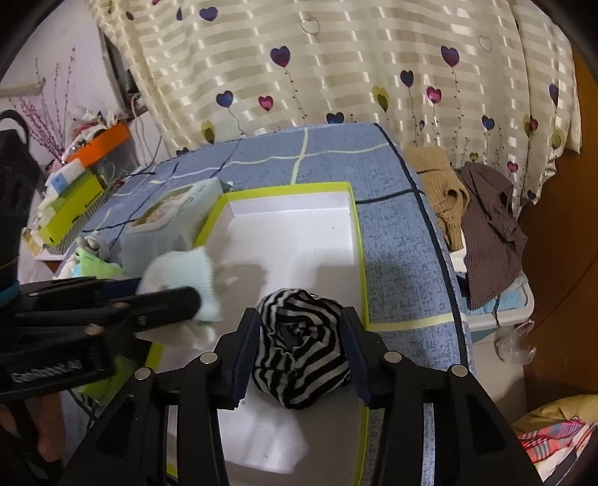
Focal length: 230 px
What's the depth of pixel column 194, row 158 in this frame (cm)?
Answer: Roughly 51.3 centimeters.
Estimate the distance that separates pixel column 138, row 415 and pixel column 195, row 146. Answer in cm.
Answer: 71.3 centimeters or so.
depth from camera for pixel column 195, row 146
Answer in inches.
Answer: That's 23.3 inches.
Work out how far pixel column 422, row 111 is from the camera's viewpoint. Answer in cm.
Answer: Approximately 46.6 centimeters.
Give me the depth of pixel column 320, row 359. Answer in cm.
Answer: Around 13.0 centimeters.
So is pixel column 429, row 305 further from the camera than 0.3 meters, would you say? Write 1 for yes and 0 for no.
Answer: 0
